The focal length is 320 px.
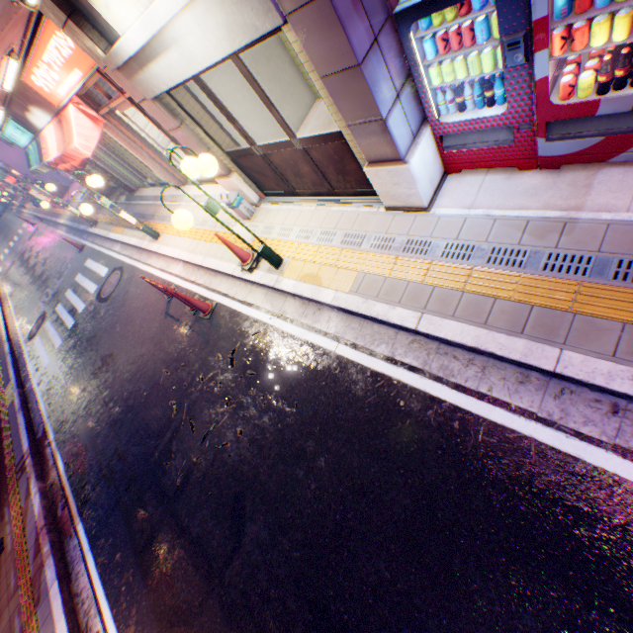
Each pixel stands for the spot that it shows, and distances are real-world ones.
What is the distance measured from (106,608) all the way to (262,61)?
33.2 feet

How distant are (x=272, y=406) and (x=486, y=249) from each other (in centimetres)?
357

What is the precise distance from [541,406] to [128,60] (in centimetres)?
673

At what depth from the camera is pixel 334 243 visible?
17.0 ft

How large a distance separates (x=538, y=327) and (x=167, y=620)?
586 cm

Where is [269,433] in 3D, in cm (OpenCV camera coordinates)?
(-68, 170, 460)

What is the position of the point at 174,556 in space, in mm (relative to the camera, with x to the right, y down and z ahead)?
(-2072, 3502, 4621)

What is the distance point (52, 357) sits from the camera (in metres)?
11.1

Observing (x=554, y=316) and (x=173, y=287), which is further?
(x=173, y=287)

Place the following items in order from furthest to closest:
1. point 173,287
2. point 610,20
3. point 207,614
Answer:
1. point 173,287
2. point 207,614
3. point 610,20

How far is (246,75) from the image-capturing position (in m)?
3.99

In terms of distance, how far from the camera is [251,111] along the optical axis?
259 inches

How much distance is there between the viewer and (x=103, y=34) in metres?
4.54

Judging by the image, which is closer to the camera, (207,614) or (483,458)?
(483,458)

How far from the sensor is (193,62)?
154 inches

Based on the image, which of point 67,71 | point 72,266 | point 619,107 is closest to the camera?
point 619,107

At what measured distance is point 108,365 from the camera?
8414 mm

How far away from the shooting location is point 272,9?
2.83 meters

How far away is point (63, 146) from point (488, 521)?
12.4 metres

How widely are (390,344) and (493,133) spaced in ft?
8.97

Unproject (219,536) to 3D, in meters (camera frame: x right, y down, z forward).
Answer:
(-1.34, 3.02, 4.34)

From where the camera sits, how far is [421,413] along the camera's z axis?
3.55 metres
